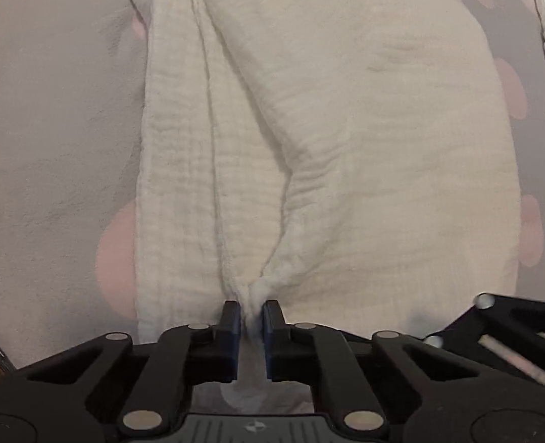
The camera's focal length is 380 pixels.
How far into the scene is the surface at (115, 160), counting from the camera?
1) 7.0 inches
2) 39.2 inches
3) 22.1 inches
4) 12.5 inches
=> 1
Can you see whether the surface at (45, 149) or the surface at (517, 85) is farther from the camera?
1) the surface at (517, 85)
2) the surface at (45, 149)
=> 1
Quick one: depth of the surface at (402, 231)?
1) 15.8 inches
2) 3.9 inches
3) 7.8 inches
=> 3
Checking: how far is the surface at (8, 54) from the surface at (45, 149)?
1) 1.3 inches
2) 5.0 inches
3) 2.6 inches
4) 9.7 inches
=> 3
